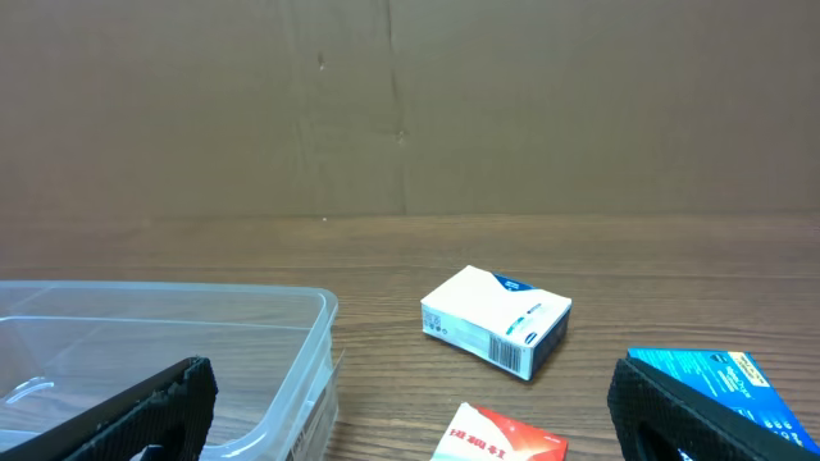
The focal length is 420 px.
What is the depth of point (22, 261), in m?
0.598
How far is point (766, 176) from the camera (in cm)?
54.9
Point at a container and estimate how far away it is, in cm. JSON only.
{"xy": [92, 333], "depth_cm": 35.0}
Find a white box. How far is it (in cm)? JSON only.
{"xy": [500, 318], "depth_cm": 34.3}
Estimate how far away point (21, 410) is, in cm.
34.1
